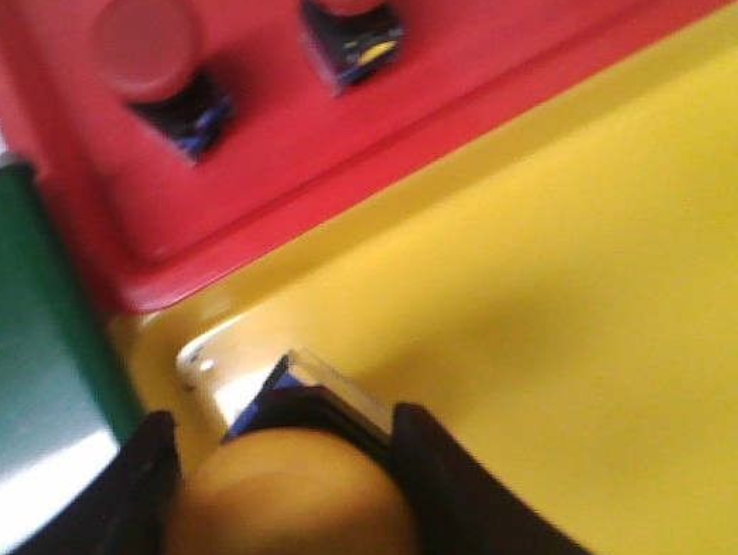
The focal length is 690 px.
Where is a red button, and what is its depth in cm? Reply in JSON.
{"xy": [146, 33], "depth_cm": 23.6}
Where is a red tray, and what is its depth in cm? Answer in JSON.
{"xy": [509, 26], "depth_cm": 30.7}
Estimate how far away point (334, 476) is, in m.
0.09
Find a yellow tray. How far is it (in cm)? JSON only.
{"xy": [537, 288], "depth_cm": 29.1}
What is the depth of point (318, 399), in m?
0.12
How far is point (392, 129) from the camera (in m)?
0.30
